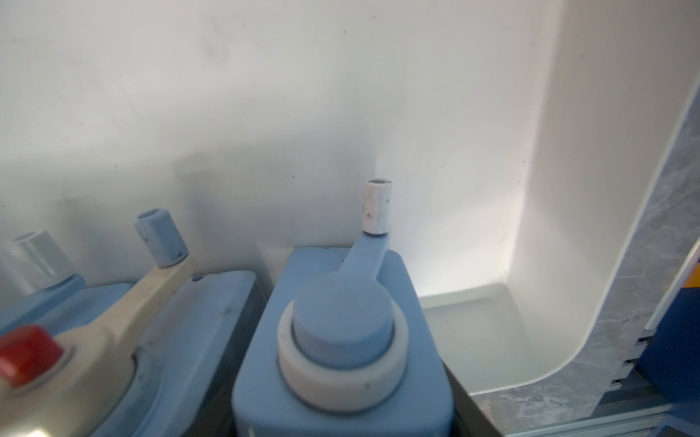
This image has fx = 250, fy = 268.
[request] How far back from the lens is the light blue pencil sharpener at column 341, row 372? In cm, please. Just the number.
[reply] 5.6
